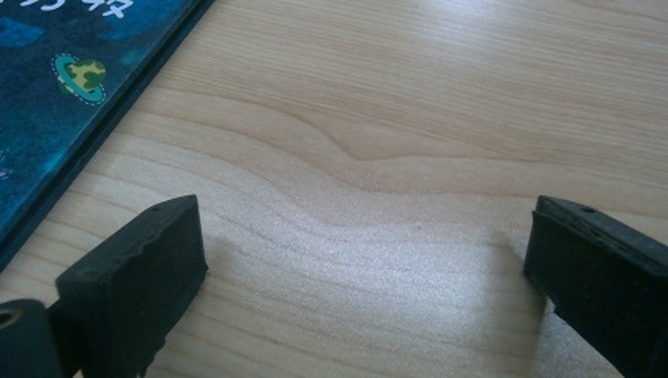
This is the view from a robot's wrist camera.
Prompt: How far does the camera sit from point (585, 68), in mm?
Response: 133mm.

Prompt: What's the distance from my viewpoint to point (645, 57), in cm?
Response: 13.5cm.

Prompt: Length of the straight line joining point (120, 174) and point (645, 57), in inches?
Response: 7.9in.

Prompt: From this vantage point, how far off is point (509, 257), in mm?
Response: 99mm.

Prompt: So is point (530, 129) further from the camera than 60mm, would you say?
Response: Yes.

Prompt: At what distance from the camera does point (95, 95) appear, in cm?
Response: 11.5cm.

